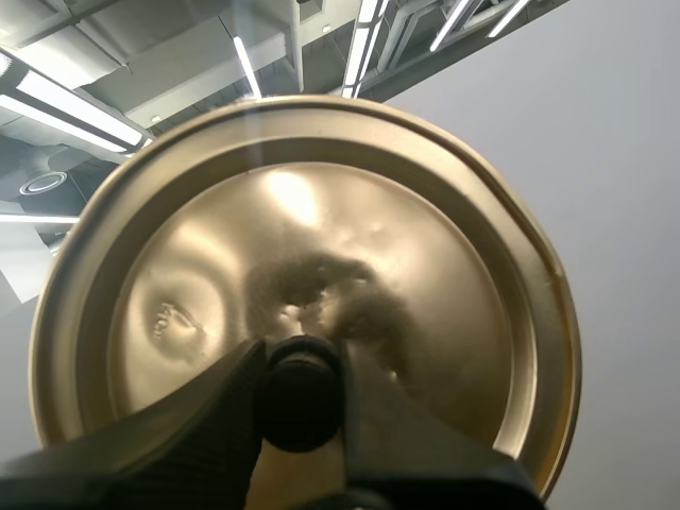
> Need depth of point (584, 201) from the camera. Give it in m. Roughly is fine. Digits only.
0.49
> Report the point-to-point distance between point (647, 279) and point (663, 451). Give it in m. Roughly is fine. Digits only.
0.18
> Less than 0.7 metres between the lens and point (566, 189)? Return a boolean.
True
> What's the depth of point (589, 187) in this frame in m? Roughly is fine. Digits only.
0.49
